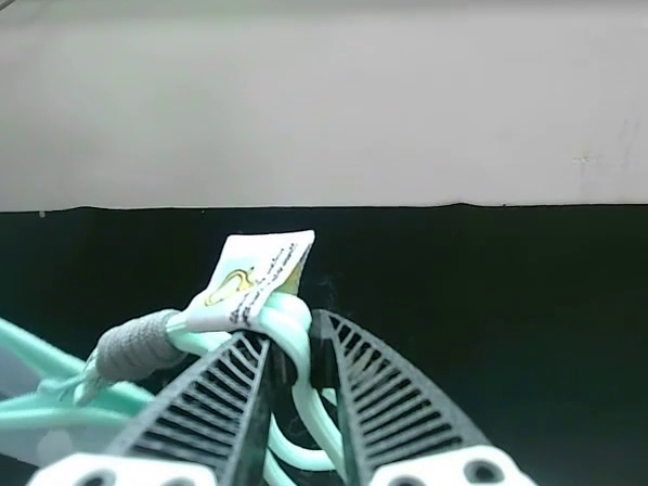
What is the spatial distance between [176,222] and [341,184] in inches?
7.42

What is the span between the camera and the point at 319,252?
49.8 centimetres

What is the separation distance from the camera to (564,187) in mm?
487

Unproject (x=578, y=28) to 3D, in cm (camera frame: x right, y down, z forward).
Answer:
(19.8, -16.7, 37.6)

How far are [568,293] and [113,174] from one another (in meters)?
0.468

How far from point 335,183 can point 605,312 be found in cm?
27.9

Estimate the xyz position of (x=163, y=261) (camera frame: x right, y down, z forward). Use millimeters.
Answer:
(-166, 20, 511)

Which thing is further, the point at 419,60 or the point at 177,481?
the point at 419,60

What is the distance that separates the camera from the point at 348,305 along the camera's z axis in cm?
45.3

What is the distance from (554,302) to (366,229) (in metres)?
0.192

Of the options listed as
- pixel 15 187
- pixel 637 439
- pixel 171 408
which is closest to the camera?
pixel 171 408

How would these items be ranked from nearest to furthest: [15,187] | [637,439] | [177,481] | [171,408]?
[177,481] → [171,408] → [637,439] → [15,187]

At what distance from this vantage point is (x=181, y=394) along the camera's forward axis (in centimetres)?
10.1

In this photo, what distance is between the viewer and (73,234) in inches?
21.61

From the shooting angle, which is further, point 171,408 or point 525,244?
point 525,244

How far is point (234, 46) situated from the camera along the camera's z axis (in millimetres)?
407

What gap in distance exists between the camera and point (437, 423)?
9.0 centimetres

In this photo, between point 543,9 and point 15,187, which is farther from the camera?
point 15,187

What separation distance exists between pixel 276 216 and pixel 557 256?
0.946 feet

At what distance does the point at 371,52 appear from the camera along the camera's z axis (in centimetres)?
40.3

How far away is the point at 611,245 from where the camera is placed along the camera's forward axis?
1.525ft

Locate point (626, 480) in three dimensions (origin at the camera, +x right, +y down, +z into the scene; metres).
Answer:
(0.213, 0.167, 0.335)

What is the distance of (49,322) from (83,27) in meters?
0.267
